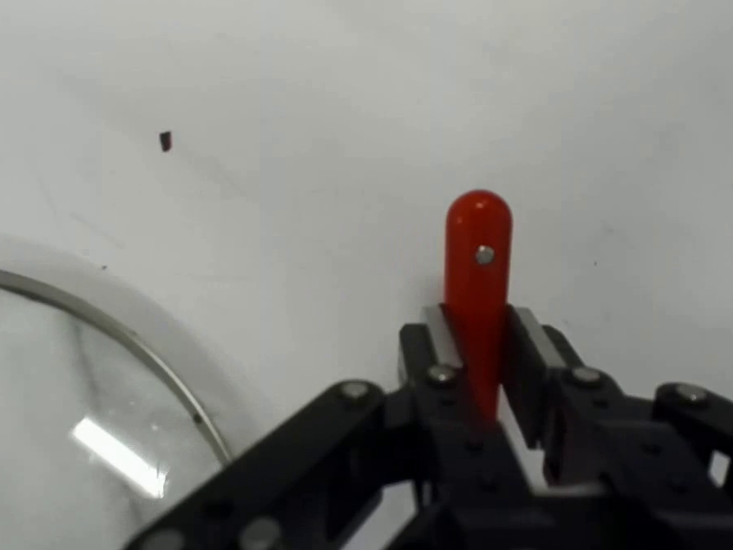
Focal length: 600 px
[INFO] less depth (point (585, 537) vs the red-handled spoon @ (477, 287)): Point (585, 537)
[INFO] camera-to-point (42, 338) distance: 18.9cm
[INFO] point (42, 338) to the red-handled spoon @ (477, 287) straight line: 13.6cm
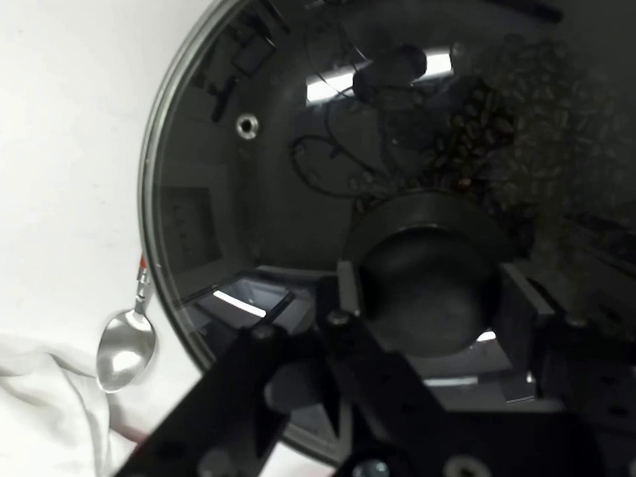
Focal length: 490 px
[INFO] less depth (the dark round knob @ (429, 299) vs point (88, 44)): The dark round knob @ (429, 299)
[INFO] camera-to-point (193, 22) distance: 29.0cm
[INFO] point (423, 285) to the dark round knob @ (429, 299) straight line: 0.5cm
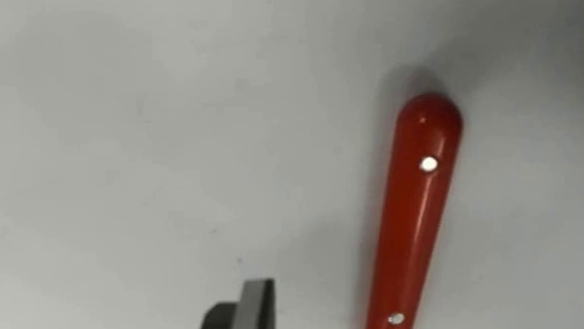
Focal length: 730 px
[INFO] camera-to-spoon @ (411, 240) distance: 20.3cm
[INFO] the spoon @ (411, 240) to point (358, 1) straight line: 6.7cm
